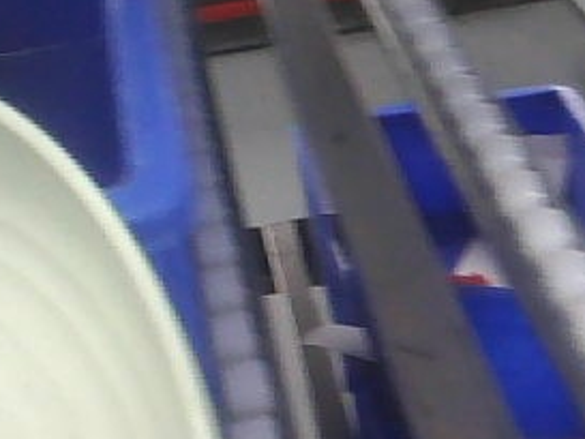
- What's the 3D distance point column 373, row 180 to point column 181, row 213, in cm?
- about 26.9 centimeters
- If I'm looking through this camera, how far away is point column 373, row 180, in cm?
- about 55.0 centimeters
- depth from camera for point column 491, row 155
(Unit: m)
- about 0.606 meters
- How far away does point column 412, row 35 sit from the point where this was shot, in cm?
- about 72.7 centimeters
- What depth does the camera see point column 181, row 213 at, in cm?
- about 29.1 centimeters
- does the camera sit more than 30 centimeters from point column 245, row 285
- yes
